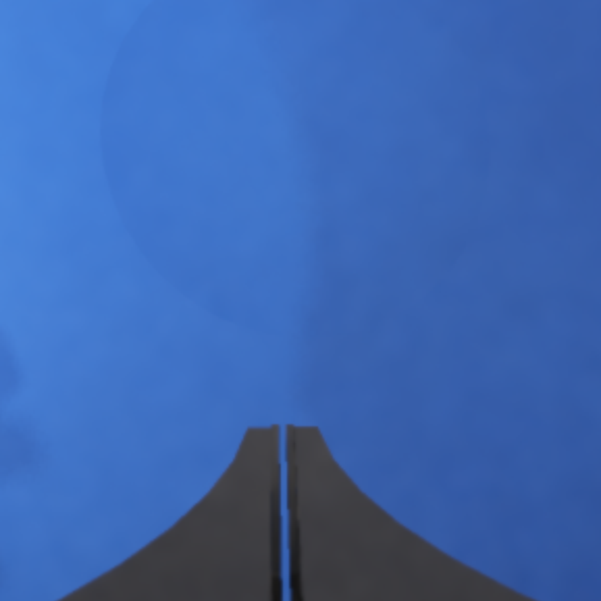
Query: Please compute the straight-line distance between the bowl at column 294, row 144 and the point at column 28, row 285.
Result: I get 6.3 centimeters.
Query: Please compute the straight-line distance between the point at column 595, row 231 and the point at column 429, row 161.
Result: I get 3.2 centimeters.
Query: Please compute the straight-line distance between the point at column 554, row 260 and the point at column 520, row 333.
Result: I get 1.5 centimeters.
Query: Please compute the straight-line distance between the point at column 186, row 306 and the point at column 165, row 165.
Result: I get 3.0 centimeters.
